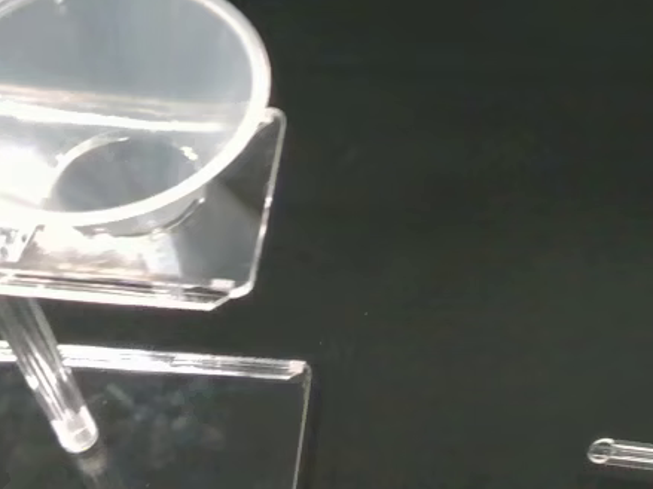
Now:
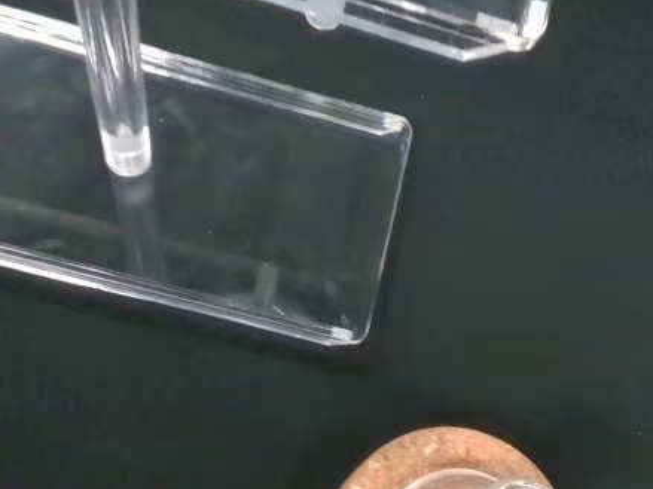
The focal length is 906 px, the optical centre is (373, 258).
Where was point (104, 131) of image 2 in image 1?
[53, 418]
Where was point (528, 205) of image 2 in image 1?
[418, 411]
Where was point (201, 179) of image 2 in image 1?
[141, 442]
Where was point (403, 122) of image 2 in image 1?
[304, 365]
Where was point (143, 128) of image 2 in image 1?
[81, 409]
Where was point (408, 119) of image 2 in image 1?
[308, 361]
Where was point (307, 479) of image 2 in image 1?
out of view
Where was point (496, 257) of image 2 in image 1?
[395, 460]
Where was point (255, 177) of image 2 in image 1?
[185, 432]
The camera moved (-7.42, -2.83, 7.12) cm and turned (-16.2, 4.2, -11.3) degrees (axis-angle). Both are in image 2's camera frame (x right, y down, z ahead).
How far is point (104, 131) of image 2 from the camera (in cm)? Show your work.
Same point in image 1: (53, 418)
Lens distortion: small
With the camera's turn undone = (53, 418) rotated by (16.2, -4.2, 11.3) degrees = (-24, 88)
Disparity in x = -24 - 104 = -128 px
Pixels from centre = -24 - 373 = -397 px
Depth = (focal length * move right - pixels from centre * move ahead) / disparity = (906 * (-7.42) - (-397) * 7.12) / (-128) = (-6722.52 - (-2826.64)) / (-128) = -3895.88 / (-128) = 30.4 cm
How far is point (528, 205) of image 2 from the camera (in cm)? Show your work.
Same point in image 1: (418, 411)
Lens distortion: small
With the camera's turn undone = (418, 411) rotated by (16.2, -4.2, 11.3) degrees = (346, 154)
Disparity in x = 346 - 528 = -182 px
Pixels from centre = 346 - 373 = -27 px
Depth = (focal length * move right - pixels from centre * move ahead) / disparity = (906 * (-7.42) - (-27) * 7.12) / (-182) = (-6722.52 - (-192.24)) / (-182) = -6530.28 / (-182) = 35.9 cm
